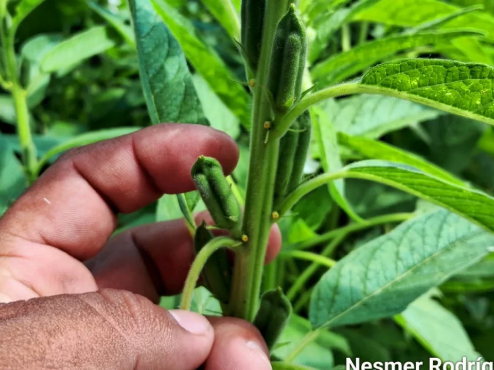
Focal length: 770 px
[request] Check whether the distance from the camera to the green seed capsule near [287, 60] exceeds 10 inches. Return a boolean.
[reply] False
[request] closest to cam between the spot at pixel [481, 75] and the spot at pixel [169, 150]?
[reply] The spot at pixel [481, 75], by the look of it.
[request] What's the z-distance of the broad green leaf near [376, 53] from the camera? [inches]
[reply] Looks like 11.4 inches.
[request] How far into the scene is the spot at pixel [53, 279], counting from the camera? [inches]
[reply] Roughly 10.5 inches.
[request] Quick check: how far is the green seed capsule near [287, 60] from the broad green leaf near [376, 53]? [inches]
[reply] Around 3.7 inches.
